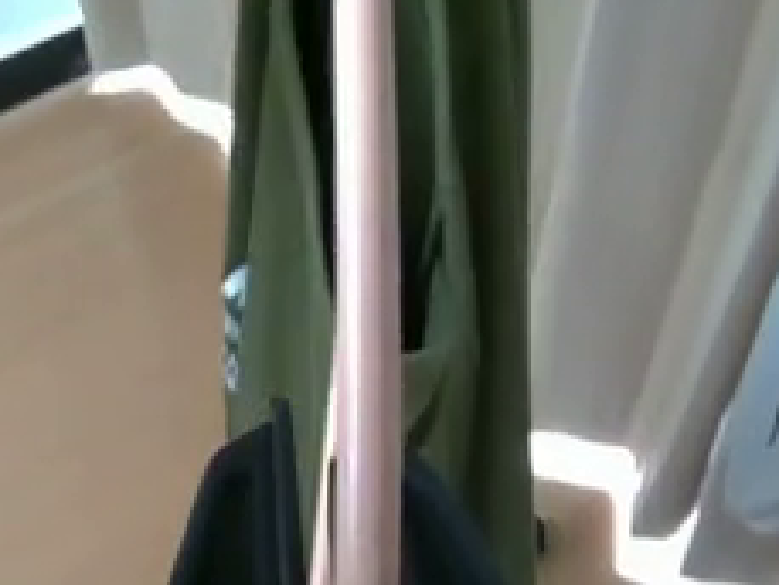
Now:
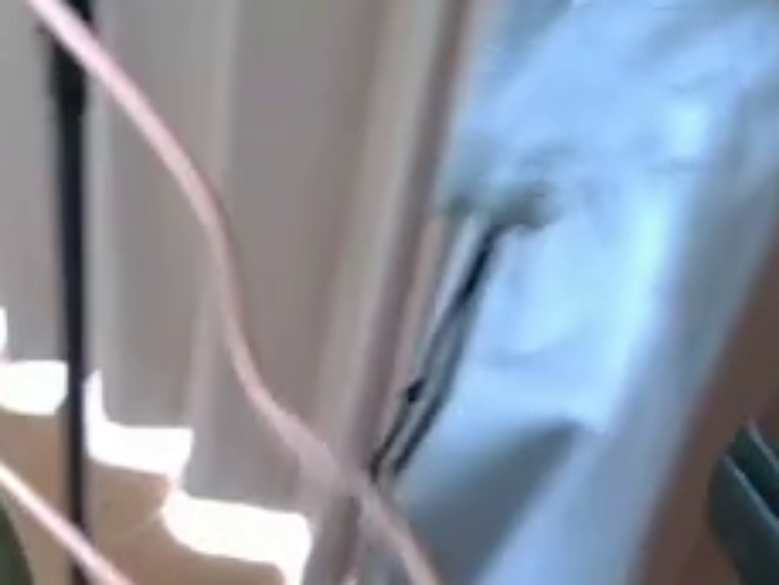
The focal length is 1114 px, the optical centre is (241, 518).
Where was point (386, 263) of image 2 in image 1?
out of view
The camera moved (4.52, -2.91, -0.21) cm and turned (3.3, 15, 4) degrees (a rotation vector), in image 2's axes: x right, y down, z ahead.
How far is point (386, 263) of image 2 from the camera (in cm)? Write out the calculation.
Same point in image 1: out of view, so can't triangulate
Estimated depth ≈ 87.4 cm
